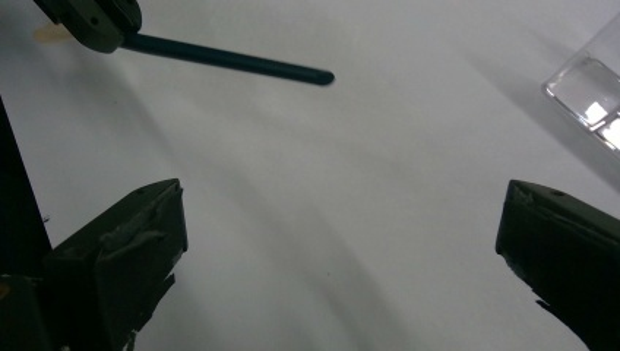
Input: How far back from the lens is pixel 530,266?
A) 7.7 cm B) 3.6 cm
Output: A
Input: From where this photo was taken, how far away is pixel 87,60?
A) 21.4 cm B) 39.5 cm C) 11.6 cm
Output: A
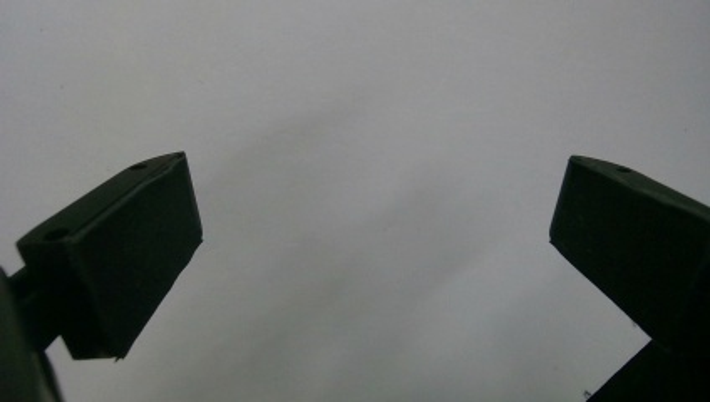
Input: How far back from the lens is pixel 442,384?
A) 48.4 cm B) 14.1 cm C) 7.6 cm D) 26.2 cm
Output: B
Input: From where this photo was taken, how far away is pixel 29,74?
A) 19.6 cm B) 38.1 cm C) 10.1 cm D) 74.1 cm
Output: A
